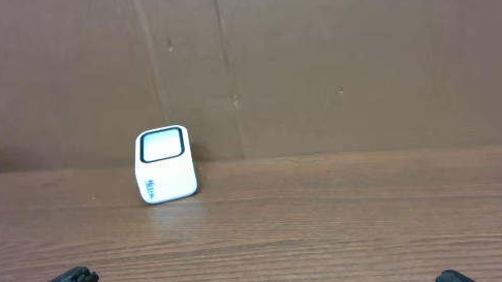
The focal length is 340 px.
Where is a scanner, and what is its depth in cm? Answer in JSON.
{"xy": [166, 163], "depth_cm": 52.7}
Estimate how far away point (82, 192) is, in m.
0.617
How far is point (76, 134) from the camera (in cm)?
71.5
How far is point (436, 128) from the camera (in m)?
0.578
